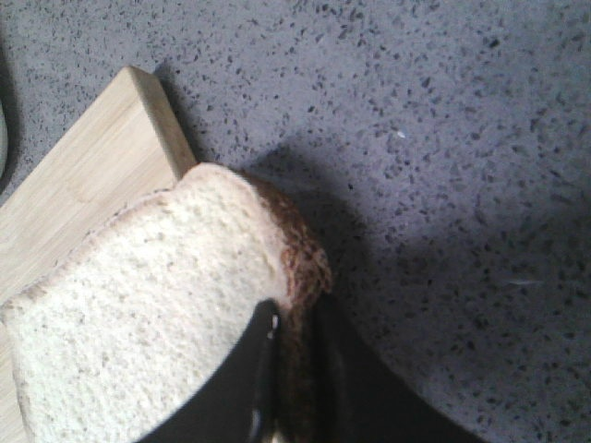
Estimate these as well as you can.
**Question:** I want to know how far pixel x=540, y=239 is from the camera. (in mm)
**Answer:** 121 mm

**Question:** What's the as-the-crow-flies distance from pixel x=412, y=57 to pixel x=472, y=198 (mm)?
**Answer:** 50 mm

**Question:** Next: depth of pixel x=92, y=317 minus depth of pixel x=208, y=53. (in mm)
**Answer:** -36 mm

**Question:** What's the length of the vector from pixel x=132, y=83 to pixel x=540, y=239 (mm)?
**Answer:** 162 mm

